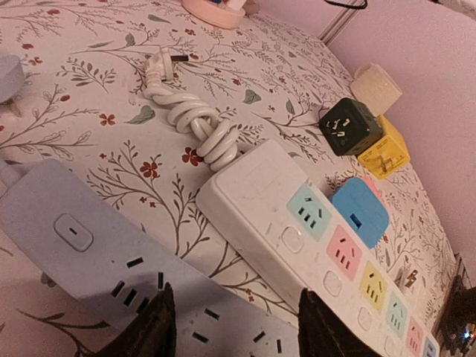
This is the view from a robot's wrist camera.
In the left-right direction, how far is the socket at pixel column 344, row 252 from the fingers, in centimetres? Number only. Positive means right. 7.8
Tell the distance of the fingers tips to the white power strip at pixel column 262, row 201. (Unit: centimetres) Number only. 7.1
Along the approach axis only, how far from the fingertips to the socket at pixel column 344, row 252, in centimetres? Number only. 6.5
